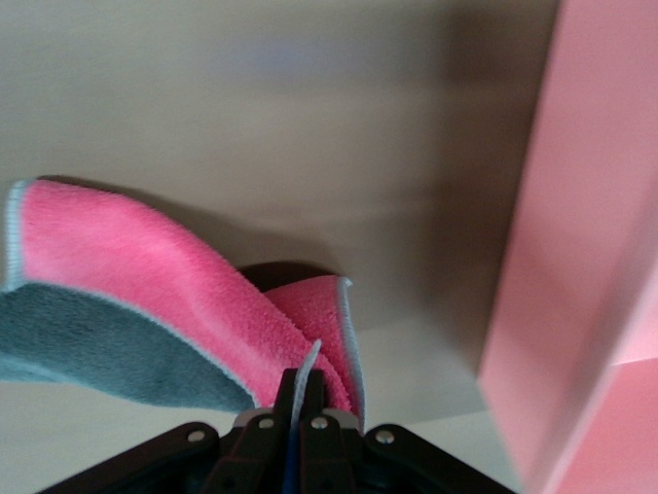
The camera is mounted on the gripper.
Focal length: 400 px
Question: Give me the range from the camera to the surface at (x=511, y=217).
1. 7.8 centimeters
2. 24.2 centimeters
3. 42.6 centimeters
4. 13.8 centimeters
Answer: 2. 24.2 centimeters

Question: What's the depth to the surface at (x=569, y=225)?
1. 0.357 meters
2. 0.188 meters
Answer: 2. 0.188 meters

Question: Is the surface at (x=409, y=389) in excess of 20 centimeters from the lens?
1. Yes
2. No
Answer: 1. Yes

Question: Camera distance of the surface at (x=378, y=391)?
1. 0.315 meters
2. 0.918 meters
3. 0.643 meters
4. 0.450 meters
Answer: 1. 0.315 meters

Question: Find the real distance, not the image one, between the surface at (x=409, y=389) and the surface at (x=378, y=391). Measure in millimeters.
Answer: 26 millimeters.

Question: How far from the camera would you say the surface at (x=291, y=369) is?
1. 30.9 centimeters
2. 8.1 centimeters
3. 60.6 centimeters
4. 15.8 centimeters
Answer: 4. 15.8 centimeters

